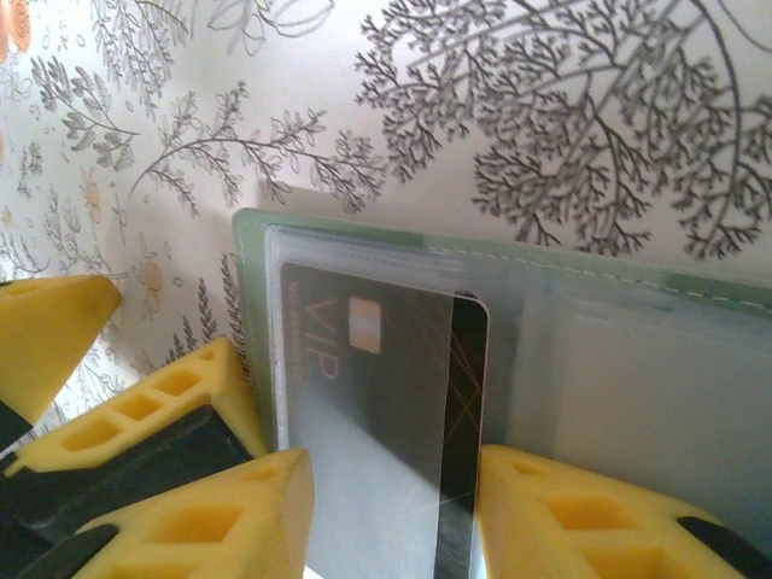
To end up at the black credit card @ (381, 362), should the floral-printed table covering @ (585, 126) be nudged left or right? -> left
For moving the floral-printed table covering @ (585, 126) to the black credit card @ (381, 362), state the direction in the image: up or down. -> down
